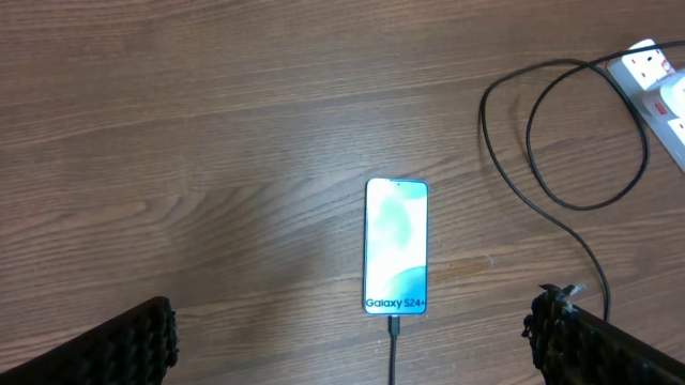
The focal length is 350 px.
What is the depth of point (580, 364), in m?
0.079
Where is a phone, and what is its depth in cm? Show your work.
Pixel: (396, 241)
Edges: (394, 315), (397, 180)
Apparent size = sqrt((397 - 394)**2 + (315 - 180)**2) = 135 px
Physical size ~ 15.8 cm
Depth = focal length * physical size / apparent size = 350 * 15.8 / 135 = 41.0 cm
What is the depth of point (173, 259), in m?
0.383
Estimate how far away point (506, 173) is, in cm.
44.9
